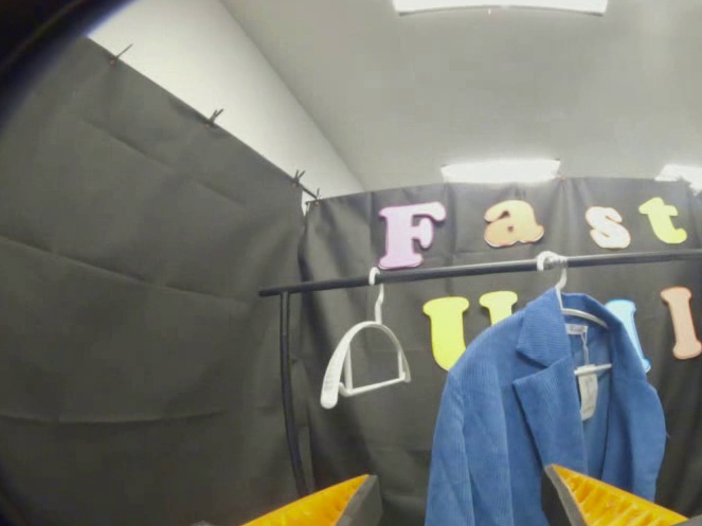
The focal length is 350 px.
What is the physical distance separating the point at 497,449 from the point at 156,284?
91.3 centimetres

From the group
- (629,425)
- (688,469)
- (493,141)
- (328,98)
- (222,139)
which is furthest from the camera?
(493,141)

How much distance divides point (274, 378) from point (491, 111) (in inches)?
103.15

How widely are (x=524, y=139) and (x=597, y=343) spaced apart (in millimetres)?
2867

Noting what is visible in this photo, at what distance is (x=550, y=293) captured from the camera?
1.276ft

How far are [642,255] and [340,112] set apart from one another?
260.0cm

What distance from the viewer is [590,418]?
357mm

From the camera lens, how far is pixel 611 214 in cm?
99.9

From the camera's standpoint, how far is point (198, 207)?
103.7 cm

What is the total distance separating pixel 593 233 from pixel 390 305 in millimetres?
829

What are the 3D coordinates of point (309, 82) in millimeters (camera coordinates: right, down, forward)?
(-401, -1488, 2148)

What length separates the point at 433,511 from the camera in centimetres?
25.2

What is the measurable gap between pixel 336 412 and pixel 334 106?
94.50 inches

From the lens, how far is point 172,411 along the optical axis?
2.452 feet

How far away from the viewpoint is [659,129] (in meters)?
1.743

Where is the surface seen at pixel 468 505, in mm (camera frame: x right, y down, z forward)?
(101, 279, 246)

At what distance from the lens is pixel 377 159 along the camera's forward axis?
124.90 inches

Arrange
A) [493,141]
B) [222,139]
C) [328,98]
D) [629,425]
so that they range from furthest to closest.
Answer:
[493,141] > [328,98] > [222,139] > [629,425]

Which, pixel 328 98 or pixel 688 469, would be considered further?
pixel 328 98

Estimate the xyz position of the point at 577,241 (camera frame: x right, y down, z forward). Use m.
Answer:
(0.801, -0.112, 1.022)

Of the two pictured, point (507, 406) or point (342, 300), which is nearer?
point (507, 406)

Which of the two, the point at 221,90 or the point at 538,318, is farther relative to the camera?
the point at 221,90

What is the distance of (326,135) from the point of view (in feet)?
9.385
